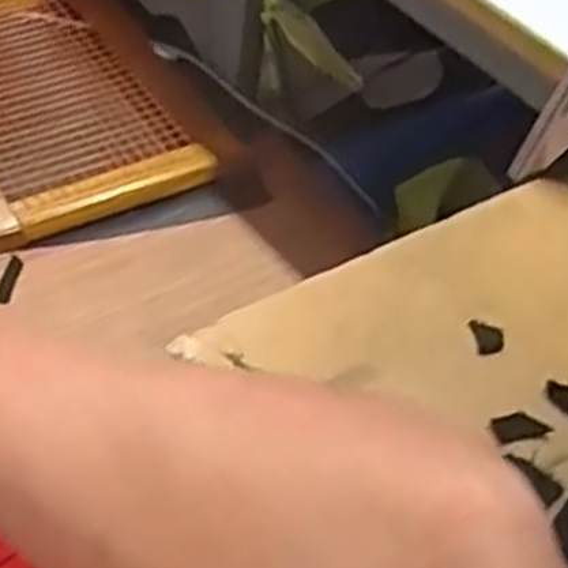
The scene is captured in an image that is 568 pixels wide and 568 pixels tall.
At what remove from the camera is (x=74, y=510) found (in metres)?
0.158

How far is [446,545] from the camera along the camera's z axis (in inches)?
6.46

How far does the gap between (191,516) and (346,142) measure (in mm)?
855

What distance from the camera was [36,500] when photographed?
0.160 meters

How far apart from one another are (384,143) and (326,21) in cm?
27.4

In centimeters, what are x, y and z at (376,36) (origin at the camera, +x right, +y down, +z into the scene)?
(10.3, -27.9, 118.7)

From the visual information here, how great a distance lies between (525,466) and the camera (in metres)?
0.395

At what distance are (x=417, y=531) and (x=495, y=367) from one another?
10.97 inches

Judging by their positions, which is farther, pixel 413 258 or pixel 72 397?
pixel 413 258

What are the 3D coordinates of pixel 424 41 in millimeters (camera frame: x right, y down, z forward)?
(155, -270, 1180)

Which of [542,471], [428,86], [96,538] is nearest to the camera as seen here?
[96,538]

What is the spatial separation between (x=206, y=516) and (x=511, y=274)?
1.134ft

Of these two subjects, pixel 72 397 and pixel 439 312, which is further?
pixel 439 312

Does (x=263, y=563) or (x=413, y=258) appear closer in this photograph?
(x=263, y=563)

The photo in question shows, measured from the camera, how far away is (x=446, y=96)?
108.4 cm

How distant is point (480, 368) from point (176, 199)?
1.547ft

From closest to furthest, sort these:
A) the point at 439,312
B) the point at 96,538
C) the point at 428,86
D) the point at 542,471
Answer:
the point at 96,538, the point at 542,471, the point at 439,312, the point at 428,86

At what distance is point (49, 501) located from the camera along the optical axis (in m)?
0.159

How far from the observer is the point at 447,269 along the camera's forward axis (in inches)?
18.51

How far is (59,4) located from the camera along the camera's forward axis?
1.010m

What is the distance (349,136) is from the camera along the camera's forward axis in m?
0.998

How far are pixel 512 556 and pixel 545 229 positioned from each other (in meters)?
0.360

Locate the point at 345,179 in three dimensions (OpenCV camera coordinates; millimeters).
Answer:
(56, -96, 955)
